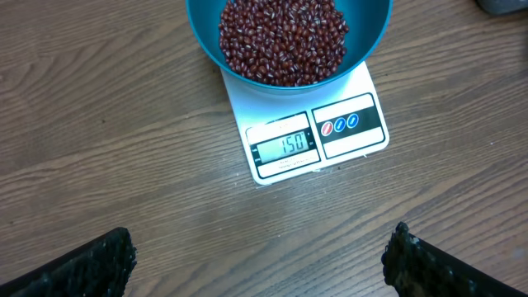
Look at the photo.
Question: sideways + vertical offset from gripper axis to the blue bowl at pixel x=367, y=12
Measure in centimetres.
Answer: Right 9.2 cm, then up 7.7 cm

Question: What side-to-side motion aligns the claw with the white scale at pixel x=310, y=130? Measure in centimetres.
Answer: Right 4.9 cm

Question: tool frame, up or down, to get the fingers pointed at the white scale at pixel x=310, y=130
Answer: Down

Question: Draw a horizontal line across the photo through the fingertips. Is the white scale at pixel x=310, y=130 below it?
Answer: No

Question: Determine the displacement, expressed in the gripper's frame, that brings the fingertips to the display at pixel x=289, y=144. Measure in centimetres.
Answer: Right 2.6 cm, then down 4.8 cm, then forward 18.6 cm

